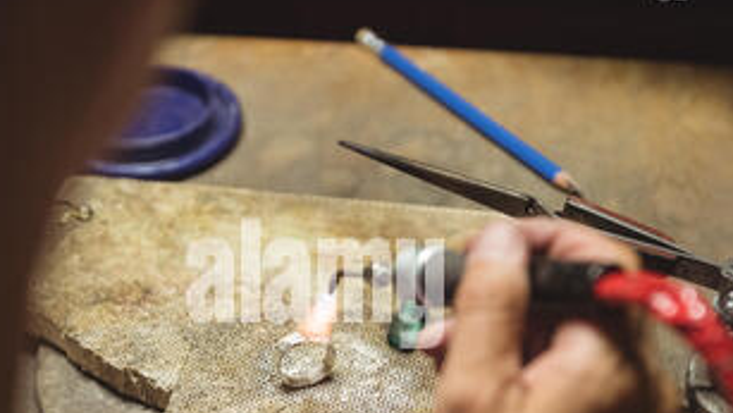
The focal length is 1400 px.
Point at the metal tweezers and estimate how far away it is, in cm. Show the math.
Location: (574, 208)
Opposite edges: (340, 142), (722, 270)
Apparent span = sqrt((722 - 340)**2 + (270 - 142)**2) = 403 px
True span ~ 20.0 cm
Depth = focal length * true span / apparent span = 1400 * 20.0 / 403 = 69.5 cm
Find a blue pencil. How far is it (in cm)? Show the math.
Location: (469, 113)
Opposite edges: (356, 32), (578, 194)
Apparent span = sqrt((578 - 356)**2 + (194 - 32)**2) = 275 px
True span ~ 16.6 cm
Depth = focal length * true span / apparent span = 1400 * 16.6 / 275 = 84.5 cm
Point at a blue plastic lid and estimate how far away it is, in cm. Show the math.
Location: (175, 127)
Opposite edges: (96, 173), (232, 91)
Apparent span = sqrt((232 - 96)**2 + (173 - 91)**2) = 159 px
True span ~ 9.8 cm
Depth = focal length * true span / apparent span = 1400 * 9.8 / 159 = 86.3 cm
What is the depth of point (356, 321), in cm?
70.6
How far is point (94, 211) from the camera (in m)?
0.777
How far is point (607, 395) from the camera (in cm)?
53.0
